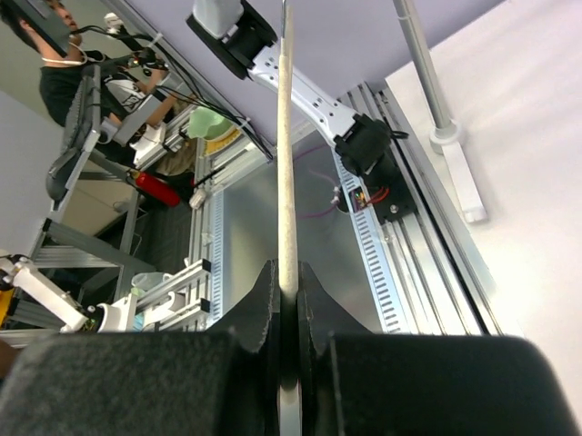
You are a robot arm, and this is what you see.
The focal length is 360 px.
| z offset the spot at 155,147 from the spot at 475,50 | 0.667 m |
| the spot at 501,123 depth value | 0.594 m |
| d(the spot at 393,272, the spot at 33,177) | 2.296 m |
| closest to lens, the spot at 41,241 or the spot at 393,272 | the spot at 393,272 |
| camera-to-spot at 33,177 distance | 2.079 m |
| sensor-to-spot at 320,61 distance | 0.820 m |
